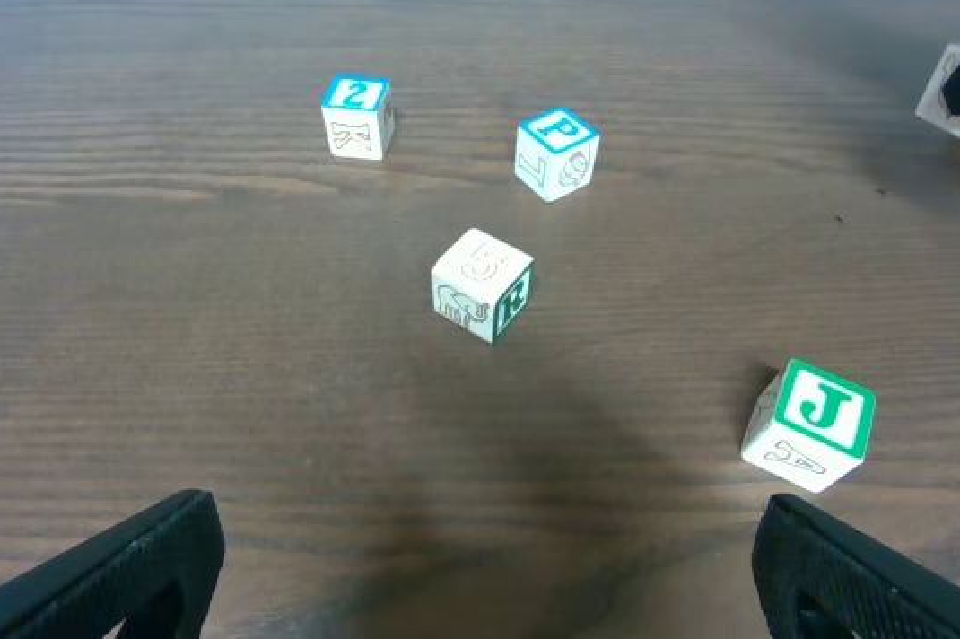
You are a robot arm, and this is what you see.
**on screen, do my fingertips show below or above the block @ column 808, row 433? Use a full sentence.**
The fingertips appear below the block @ column 808, row 433 in the photo.

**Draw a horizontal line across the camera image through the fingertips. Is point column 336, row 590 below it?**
Yes.

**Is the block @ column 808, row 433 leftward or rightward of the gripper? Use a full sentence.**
To line up with the block @ column 808, row 433, the gripper must shift right.

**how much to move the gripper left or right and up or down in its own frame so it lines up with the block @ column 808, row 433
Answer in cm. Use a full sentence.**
It's 10.8 cm to the right and 4.6 cm down in the gripper's frame.

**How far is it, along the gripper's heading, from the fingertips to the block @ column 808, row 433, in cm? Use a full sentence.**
Counting only the direction the gripper points, the block @ column 808, row 433 is ahead of the jaw tips by 8.4 cm.

